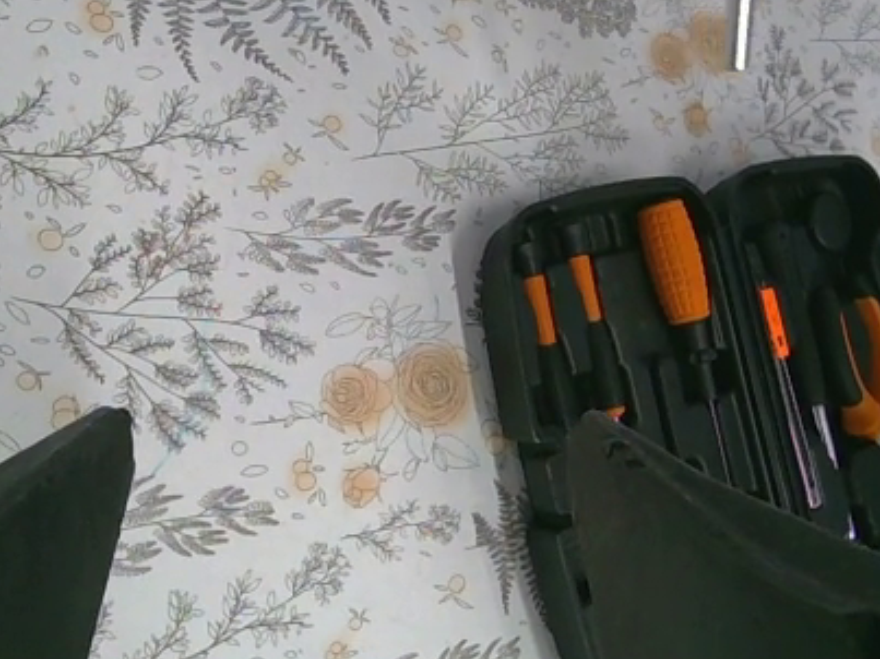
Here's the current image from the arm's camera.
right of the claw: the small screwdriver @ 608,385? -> yes
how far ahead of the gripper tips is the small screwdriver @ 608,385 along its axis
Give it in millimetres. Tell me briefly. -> About 151 mm along the axis.
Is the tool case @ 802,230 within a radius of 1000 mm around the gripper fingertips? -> yes
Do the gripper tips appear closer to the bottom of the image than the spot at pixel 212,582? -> No.
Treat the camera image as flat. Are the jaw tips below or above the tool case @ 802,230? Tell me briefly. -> In the camera image, the jaw tips are below the tool case @ 802,230.
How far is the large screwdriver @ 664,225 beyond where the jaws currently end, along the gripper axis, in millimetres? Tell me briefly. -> 227 mm along the approach axis.
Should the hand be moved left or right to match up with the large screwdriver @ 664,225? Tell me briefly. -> For the large screwdriver @ 664,225, it's right.
